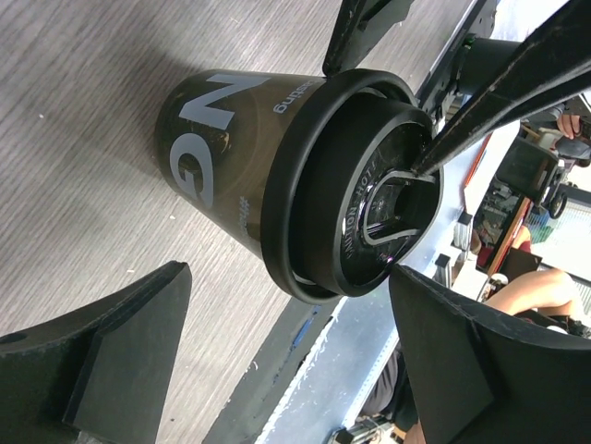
(1) What's the length of the vector from the point at (419, 184) to the takeout coffee at (231, 157)? No need to be exact.
Solution: 0.07 m
(2) Please determine whether the point at (565, 175) is closer to the camera than the takeout coffee at (231, 157).
Solution: no
(3) Please tell me the depth of the point at (136, 121) as seen from the camera. No need to be exact.
Solution: 0.16 m
